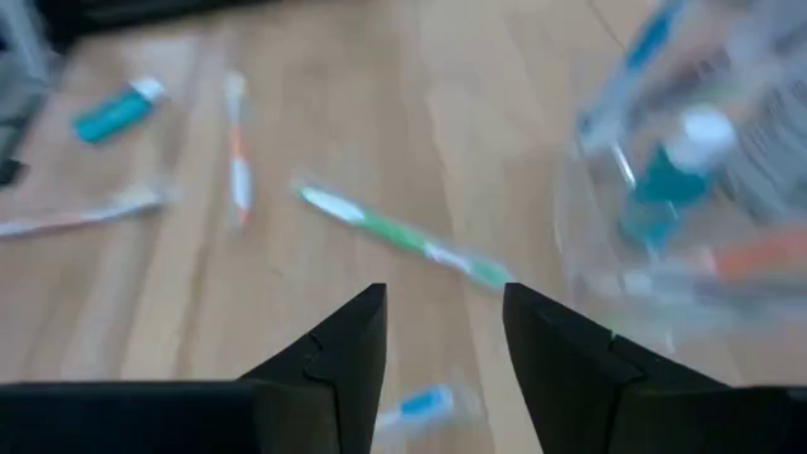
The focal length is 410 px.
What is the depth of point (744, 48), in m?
0.184
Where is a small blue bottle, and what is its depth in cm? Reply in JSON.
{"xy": [124, 111], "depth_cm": 40.0}
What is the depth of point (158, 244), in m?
0.325
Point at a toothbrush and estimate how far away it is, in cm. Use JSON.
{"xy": [483, 270], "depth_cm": 27.3}
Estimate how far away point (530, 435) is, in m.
0.219
